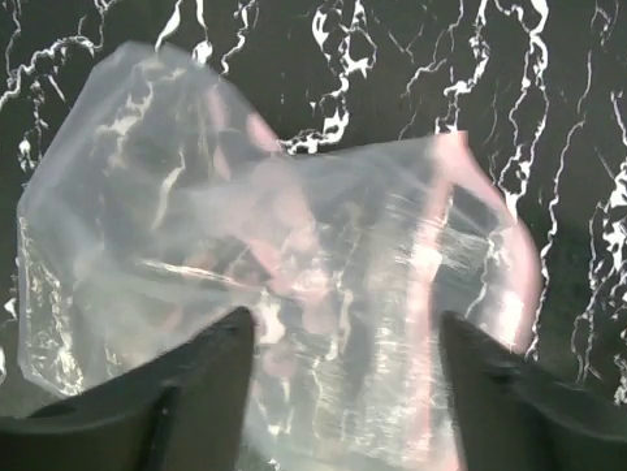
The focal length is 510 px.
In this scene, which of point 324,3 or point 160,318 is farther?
point 324,3

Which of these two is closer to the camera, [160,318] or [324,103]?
[160,318]

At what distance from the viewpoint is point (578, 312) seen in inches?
15.20

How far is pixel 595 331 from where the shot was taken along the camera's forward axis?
386 millimetres

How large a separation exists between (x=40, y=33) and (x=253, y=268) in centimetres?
21.1

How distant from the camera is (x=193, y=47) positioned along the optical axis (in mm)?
368

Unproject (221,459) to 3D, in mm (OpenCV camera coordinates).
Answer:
(-20, 50, 113)

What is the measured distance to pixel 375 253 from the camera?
367 millimetres

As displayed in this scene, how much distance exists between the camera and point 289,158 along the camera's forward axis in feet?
1.210

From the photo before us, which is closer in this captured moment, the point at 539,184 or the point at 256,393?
the point at 256,393

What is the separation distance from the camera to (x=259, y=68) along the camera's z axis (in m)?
0.373

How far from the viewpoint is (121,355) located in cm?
34.2

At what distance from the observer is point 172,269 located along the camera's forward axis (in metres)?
0.350

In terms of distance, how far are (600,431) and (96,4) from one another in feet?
1.305

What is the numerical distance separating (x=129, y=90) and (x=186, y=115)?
0.041m

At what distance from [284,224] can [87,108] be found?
0.152 metres

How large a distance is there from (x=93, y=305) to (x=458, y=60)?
32.0cm

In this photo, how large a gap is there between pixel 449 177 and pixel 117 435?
34.9cm

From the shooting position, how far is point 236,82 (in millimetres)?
370

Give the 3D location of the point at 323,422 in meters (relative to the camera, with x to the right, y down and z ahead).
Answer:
(0.007, 0.131, 0.352)

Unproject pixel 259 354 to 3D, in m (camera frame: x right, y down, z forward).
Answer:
(-0.037, 0.082, 0.352)
